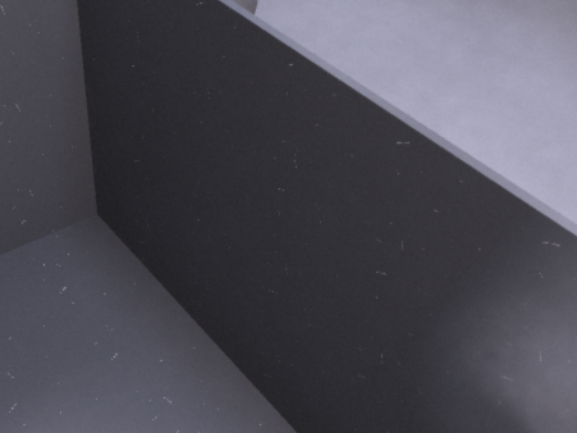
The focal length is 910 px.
1. Could you check which is nearer to the camera, the point at (317,201) or the point at (108,244)?
The point at (317,201).
2. Depth of the point at (78,355) from the viewer?
Around 50.8 centimeters.
3. Tell me the distance between the camera and the point at (568,299).
Around 29.1 centimeters.
